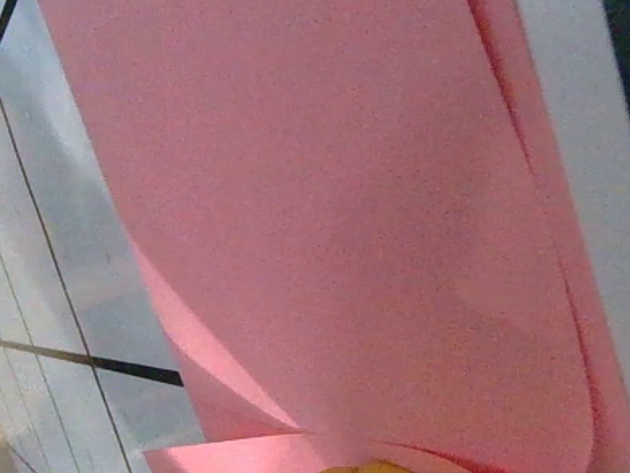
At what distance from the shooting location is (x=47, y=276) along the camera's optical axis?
22.9 cm

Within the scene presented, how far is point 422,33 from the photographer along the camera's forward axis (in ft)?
0.21

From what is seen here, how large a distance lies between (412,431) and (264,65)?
53 mm

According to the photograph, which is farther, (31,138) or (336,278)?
(31,138)

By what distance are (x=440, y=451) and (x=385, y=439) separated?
0.01 metres

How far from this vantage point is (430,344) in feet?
0.25

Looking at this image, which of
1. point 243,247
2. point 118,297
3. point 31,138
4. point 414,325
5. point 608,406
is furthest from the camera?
point 31,138

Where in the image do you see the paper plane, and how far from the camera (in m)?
(312,163), 0.085 m

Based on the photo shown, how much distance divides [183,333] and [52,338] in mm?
143

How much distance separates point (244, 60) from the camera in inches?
3.51

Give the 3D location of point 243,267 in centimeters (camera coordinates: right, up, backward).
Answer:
(-1.2, -0.5, -10.7)

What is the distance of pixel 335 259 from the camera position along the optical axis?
8.7cm

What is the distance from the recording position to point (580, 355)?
2.35 inches

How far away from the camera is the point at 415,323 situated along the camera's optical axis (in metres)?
0.08

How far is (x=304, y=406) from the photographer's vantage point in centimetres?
10.4

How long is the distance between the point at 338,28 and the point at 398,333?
0.04 metres

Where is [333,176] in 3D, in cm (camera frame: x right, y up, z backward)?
(0.2, 0.8, -8.2)

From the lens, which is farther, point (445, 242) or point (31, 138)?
point (31, 138)
